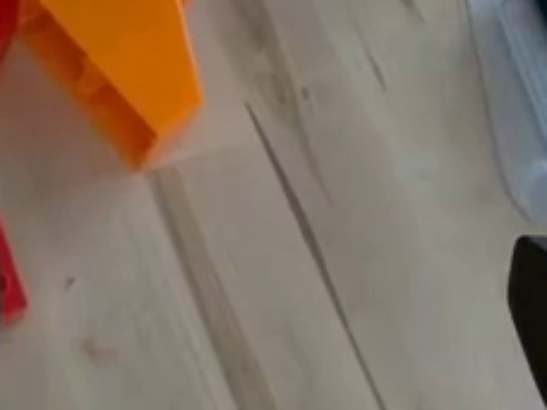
**Of pixel (x=334, y=111) and pixel (x=61, y=288), which has the smaller depth? Reply in plain English.**
Should be pixel (x=61, y=288).

**What's the distance from my viewpoint to pixel (x=229, y=248)? Roughly is fine. Reply in plain English.**
That's 252 millimeters.

**Can you tell how far pixel (x=454, y=128) is from the camera? Roughly is fine. Reply in plain English.**
Roughly 299 millimeters from the viewpoint.

**Depth-wise, pixel (x=413, y=219) or pixel (x=166, y=372): which comes first? Reply in plain English.**
That would be pixel (x=166, y=372).

**Looking at this photo, what's the depth of pixel (x=262, y=111)? Roughly is fine. Reply in plain English.**
Looks like 272 millimeters.

**I need the actual distance from pixel (x=413, y=219) to pixel (x=334, y=111), not the on-screen one. Roughly is fine. Reply in plain English.**
About 47 millimeters.

**what is distance between pixel (x=454, y=128) and pixel (x=229, y=248)
Roughly is fine. Reply in plain English.**
Approximately 103 millimeters.

